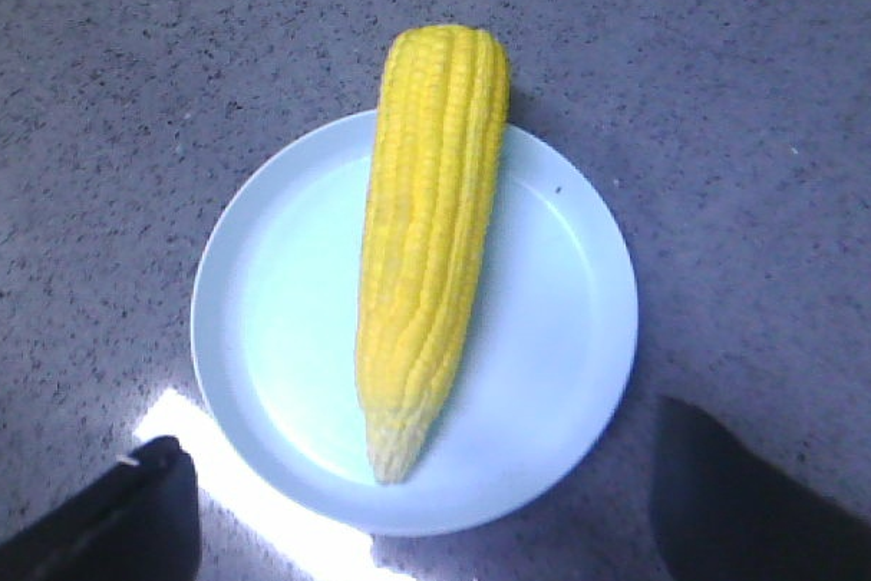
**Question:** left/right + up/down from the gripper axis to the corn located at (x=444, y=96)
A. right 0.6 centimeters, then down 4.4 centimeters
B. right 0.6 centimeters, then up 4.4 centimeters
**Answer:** B

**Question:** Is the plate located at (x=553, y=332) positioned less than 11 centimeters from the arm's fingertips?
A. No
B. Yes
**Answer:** A

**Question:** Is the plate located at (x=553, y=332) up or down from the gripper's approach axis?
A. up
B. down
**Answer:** B

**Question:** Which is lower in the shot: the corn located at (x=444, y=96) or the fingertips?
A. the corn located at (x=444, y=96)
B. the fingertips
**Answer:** B

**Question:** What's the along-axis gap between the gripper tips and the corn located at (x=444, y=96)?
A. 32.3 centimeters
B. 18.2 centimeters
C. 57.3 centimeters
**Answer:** B

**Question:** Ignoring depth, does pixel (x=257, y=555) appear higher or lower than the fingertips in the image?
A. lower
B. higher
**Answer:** A

